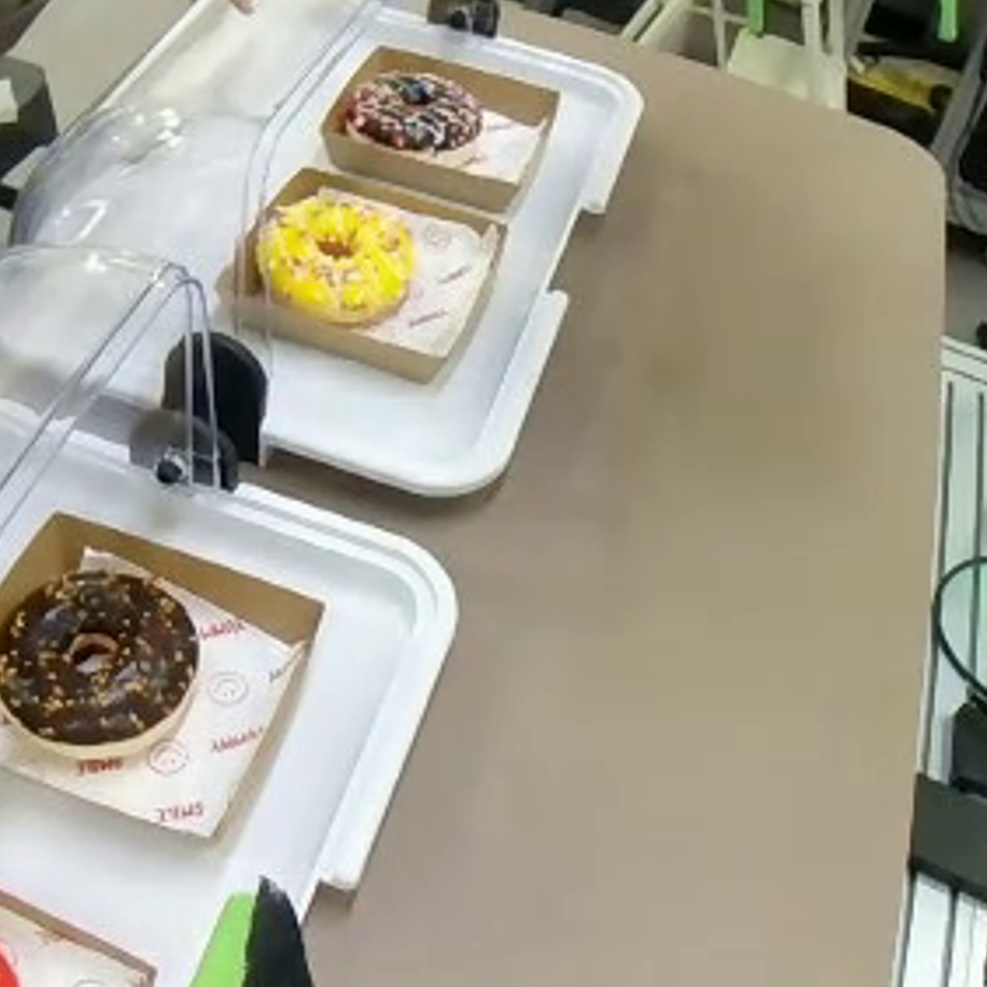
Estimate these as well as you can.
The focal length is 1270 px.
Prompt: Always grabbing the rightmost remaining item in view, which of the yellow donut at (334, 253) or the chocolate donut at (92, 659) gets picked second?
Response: the chocolate donut

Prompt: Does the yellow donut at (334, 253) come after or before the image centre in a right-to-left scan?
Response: after

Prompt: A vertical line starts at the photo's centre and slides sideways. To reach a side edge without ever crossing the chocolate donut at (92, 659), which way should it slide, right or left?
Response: right

